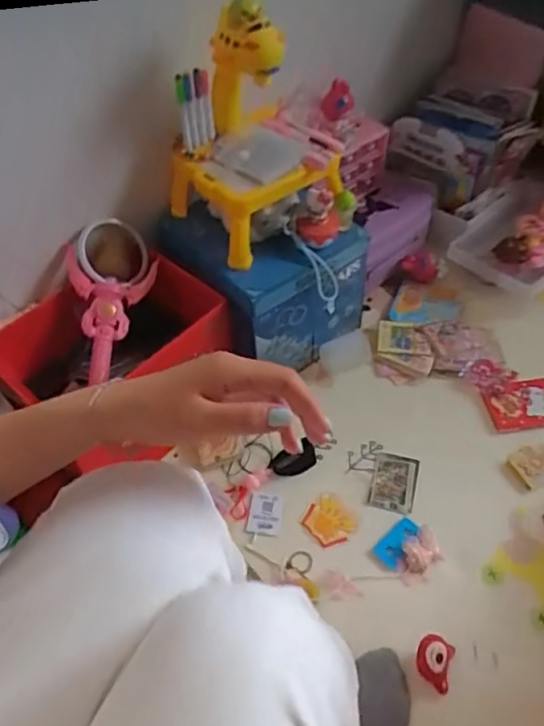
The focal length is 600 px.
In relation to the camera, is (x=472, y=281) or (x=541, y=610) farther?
(x=472, y=281)

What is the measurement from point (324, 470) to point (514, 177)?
683mm

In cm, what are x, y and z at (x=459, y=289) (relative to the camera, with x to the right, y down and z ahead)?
(35.0, -13.7, 111.9)

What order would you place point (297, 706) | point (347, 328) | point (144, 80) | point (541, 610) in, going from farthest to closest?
1. point (347, 328)
2. point (144, 80)
3. point (541, 610)
4. point (297, 706)

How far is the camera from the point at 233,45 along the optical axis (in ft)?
2.427

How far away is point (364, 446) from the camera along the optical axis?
920 millimetres

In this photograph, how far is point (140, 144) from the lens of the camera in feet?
2.821

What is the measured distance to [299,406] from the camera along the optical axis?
0.374 metres

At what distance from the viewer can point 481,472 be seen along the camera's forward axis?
0.875m

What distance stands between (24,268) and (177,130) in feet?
0.978

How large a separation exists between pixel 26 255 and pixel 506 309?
2.717ft

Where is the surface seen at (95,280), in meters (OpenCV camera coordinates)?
(-0.253, -0.119, 0.855)

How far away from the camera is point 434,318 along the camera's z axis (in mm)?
1040

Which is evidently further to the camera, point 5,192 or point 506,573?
point 5,192

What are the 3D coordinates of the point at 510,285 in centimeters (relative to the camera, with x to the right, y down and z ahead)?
(42.7, -13.8, 107.1)

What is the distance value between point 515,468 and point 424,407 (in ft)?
0.532

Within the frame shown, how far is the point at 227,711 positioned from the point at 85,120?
0.781m

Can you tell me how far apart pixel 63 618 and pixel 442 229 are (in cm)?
106.0

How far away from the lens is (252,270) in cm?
88.1

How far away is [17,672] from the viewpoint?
36.1 centimetres

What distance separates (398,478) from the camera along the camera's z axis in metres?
0.884

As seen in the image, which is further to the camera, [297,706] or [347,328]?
[347,328]

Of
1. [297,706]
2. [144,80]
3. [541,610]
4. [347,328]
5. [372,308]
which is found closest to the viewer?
[297,706]
